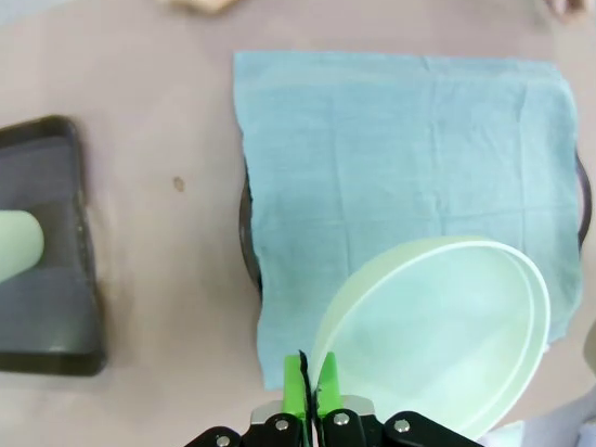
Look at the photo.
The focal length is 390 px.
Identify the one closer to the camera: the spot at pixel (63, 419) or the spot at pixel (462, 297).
the spot at pixel (462, 297)

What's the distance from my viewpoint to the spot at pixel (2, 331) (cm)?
35.6 cm

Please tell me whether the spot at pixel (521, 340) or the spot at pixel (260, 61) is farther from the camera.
the spot at pixel (260, 61)

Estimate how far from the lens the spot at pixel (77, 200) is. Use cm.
36.3 cm

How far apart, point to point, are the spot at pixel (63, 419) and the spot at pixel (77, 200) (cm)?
27.2 cm

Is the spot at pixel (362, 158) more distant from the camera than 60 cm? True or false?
false

